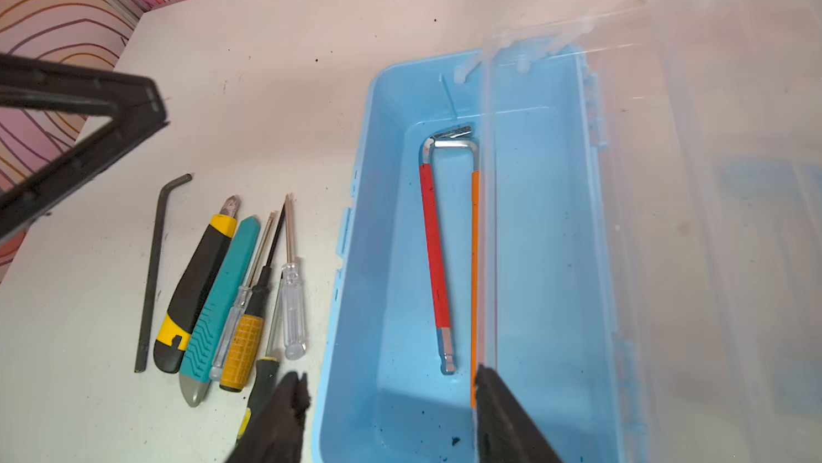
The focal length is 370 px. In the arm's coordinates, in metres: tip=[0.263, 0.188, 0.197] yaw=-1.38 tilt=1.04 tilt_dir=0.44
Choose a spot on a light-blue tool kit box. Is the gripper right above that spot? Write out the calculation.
Light-blue tool kit box: at (776, 323)
Where the gripper would land: (487, 397)
Error right in the image ≈ 0.163 m
Error up in the image ≈ 0.033 m
Image right, in the arm's axes = (cos(yaw), sin(yaw)) = (cos(-1.38), sin(-1.38)) = (0.190, -0.982)
Image up, in the arm's axes = (-sin(yaw), cos(yaw)) = (0.982, 0.190)
Move = error right * image right + error up * image up = 0.163 * (0.190, -0.982) + 0.033 * (0.982, 0.190) = (0.063, -0.154) m
New position = tip + move = (0.263, 0.188) + (0.063, -0.154) = (0.326, 0.034) m
Length of the move = sqrt(0.063^2 + (-0.154)^2) = 0.166 m
Lined up (within 0.02 m)? 0.166 >= 0.02, so no
